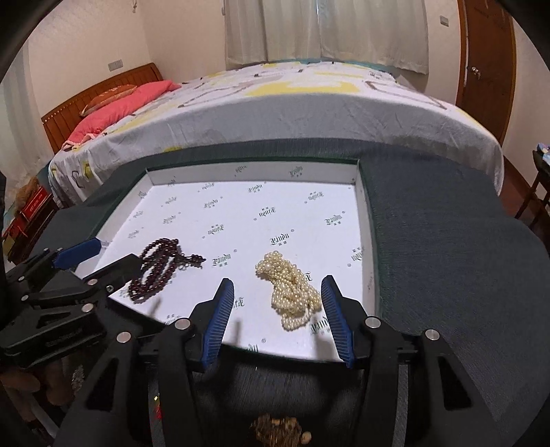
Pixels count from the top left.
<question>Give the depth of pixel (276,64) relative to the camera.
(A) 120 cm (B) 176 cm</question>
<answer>(A)</answer>
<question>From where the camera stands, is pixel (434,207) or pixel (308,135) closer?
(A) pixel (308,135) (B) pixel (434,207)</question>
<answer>(B)</answer>
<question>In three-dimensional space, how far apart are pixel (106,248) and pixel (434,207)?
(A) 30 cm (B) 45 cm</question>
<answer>(B)</answer>
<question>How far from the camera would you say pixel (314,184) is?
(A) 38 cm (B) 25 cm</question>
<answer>(B)</answer>
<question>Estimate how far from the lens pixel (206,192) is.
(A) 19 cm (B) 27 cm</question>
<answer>(B)</answer>
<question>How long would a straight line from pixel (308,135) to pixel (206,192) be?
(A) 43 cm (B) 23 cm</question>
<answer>(B)</answer>
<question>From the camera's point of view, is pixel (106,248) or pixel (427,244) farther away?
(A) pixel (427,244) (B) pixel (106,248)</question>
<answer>(B)</answer>
